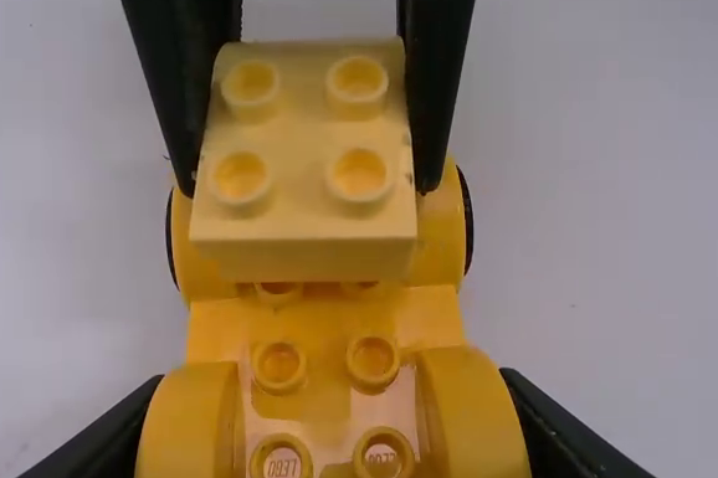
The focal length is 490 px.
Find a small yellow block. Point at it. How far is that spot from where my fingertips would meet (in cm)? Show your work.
Where the fingertips would meet: pixel (333, 400), depth ≈ 9.5 cm
Small yellow block: pixel (304, 198), depth ≈ 7.2 cm
Ahead = object depth - fingertip depth = 7.2 - 9.5 = -2.3 cm
Right of the fingertips ≈ -0.4 cm
Down from the fingertips ≈ -3.8 cm
Total distance = √(ahead² + right² + down²) = √((-2.3)² + (-0.4)² + (-3.8)²) = 4.5 cm
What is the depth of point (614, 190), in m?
0.13
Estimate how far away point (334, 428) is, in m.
0.08
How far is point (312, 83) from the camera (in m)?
0.08
